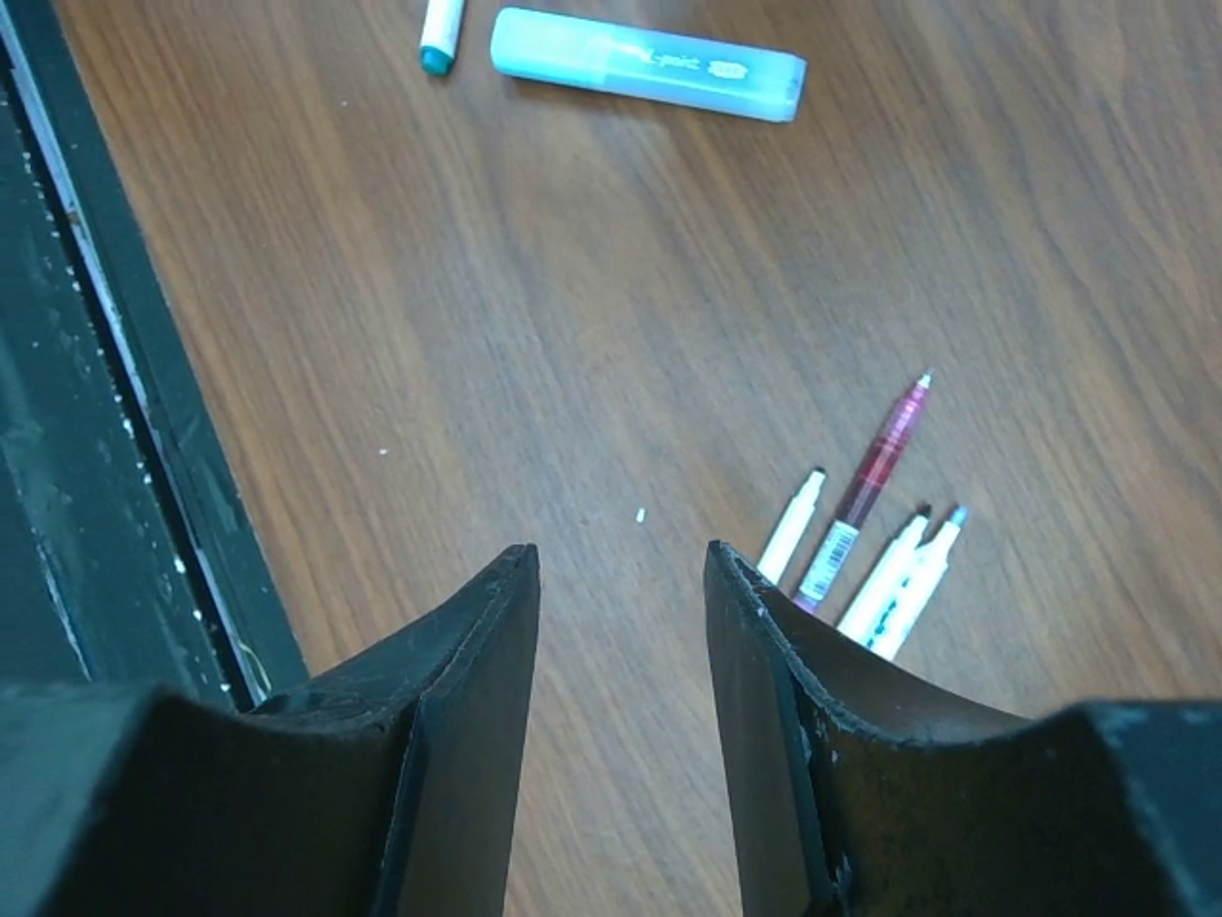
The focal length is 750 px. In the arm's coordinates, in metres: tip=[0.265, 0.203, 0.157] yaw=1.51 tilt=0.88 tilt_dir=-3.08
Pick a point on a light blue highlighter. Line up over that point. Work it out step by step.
Light blue highlighter: at (537, 46)
Where the gripper would land: (679, 515)
Error right in the image ≈ -0.051 m
Error up in the image ≈ 0.176 m
Image right, in the arm's axes = (cos(yaw), sin(yaw)) = (cos(1.51), sin(1.51)) = (0.061, 0.998)
Image up, in the arm's axes = (-sin(yaw), cos(yaw)) = (-0.998, 0.061)
Move = error right · image right + error up · image up = -0.051 · (0.061, 0.998) + 0.176 · (-0.998, 0.061) = (-0.179, -0.040) m
Goal = tip + move = (0.265, 0.203) + (-0.179, -0.040) = (0.086, 0.163) m
Length of the move = √((-0.179)² + (-0.040)²) = 0.183 m
Lined up before moving (within 0.02 m)? 0.183 ≥ 0.02, so no
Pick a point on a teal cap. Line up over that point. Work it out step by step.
Teal cap: at (434, 62)
Where the gripper would land: (679, 515)
Error right in the image ≈ -0.096 m
Error up in the image ≈ 0.179 m
Image right, in the arm's axes = (cos(yaw), sin(yaw)) = (cos(1.51), sin(1.51)) = (0.061, 0.998)
Image up, in the arm's axes = (-sin(yaw), cos(yaw)) = (-0.998, 0.061)
Move = error right · image right + error up · image up = -0.096 · (0.061, 0.998) + 0.179 · (-0.998, 0.061) = (-0.184, -0.085) m
Goal = tip + move = (0.265, 0.203) + (-0.184, -0.085) = (0.081, 0.118) m
Length of the move = √((-0.184)² + (-0.085)²) = 0.203 m
Lined up before moving (within 0.02 m)? 0.203 ≥ 0.02, so no
